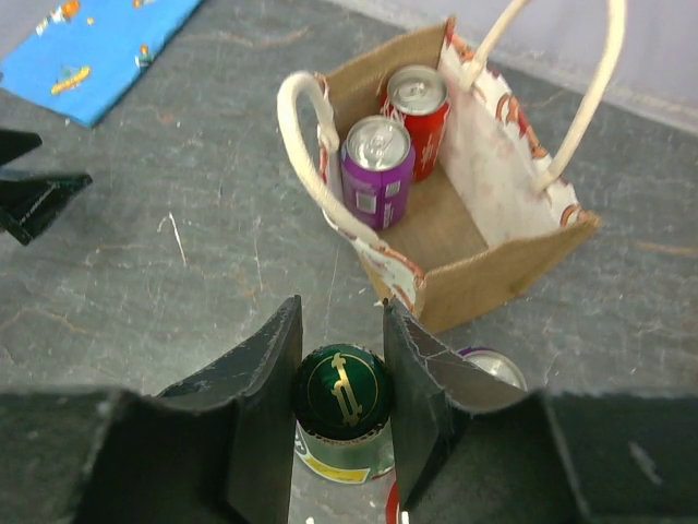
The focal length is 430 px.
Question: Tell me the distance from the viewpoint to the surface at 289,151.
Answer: 21.5 centimetres

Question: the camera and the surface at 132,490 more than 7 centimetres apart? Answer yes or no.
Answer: No

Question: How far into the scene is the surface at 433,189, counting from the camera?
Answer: 46.8 centimetres

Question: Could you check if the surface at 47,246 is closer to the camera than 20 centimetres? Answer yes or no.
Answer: No

